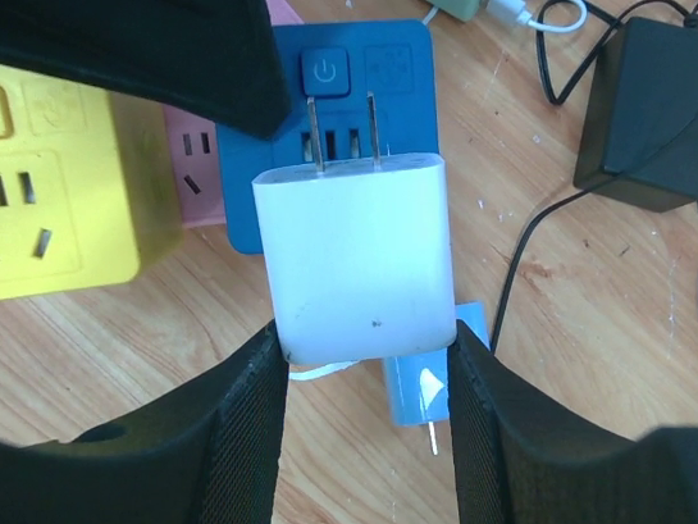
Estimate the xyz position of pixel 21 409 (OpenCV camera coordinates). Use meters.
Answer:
(-0.127, 0.058, 0.224)

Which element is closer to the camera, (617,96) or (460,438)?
(460,438)

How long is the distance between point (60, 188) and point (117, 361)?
105 mm

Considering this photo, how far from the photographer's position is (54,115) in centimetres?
13.9

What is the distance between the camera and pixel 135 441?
7.1cm

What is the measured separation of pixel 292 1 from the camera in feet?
0.80

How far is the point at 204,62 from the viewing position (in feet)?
0.38

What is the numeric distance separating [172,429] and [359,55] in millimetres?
106

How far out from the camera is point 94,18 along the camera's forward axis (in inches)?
4.15

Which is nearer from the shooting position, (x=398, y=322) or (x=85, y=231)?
(x=398, y=322)

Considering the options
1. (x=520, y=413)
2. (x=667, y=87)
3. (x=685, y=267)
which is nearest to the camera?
(x=520, y=413)

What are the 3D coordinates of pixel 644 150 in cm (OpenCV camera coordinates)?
(12.0, -4.5, 21.3)

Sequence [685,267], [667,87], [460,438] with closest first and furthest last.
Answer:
1. [460,438]
2. [667,87]
3. [685,267]

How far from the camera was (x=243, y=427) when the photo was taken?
0.325ft

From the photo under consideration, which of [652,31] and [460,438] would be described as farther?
[652,31]

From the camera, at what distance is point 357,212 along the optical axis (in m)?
0.12

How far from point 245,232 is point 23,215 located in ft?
0.17

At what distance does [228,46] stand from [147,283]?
0.455ft

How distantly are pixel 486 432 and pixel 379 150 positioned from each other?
0.283ft

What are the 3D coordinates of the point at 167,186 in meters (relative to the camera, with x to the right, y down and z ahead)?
(-0.060, -0.025, 0.188)

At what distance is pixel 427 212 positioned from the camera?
0.12 metres

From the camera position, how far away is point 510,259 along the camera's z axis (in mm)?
238
